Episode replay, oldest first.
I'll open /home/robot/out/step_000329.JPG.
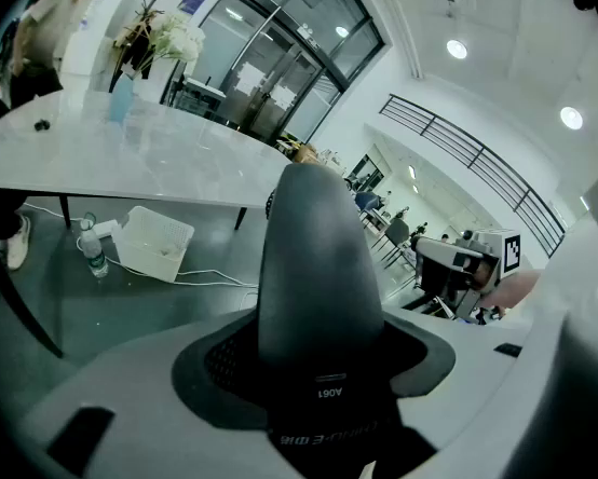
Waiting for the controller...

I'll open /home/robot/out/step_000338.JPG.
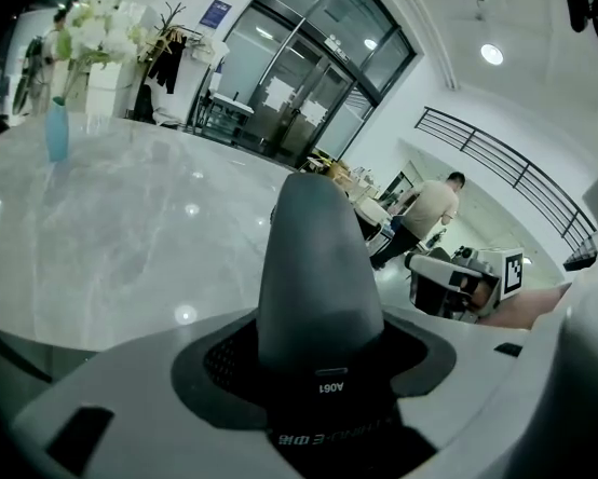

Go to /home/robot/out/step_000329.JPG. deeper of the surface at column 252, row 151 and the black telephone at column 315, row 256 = the surface at column 252, row 151
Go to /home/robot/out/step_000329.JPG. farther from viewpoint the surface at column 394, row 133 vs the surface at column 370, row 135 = the surface at column 370, row 135
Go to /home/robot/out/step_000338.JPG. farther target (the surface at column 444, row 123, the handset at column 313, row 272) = the surface at column 444, row 123
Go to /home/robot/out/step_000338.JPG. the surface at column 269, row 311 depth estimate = 0.09 m
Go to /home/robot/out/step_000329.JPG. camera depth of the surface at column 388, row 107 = 3.46 m
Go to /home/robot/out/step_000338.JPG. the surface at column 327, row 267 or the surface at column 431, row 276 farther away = the surface at column 431, row 276
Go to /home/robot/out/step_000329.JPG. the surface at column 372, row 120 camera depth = 3.76 m
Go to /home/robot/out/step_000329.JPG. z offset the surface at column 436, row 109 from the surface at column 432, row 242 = 2.45 m
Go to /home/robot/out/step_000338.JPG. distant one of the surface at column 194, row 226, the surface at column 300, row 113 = the surface at column 300, row 113
